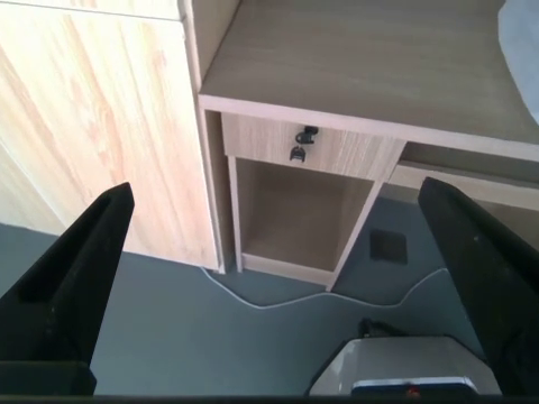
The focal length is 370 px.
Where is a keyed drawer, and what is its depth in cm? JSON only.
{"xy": [336, 152], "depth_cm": 61.8}
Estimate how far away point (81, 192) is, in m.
0.889
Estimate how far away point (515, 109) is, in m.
0.542
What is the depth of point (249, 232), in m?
1.106
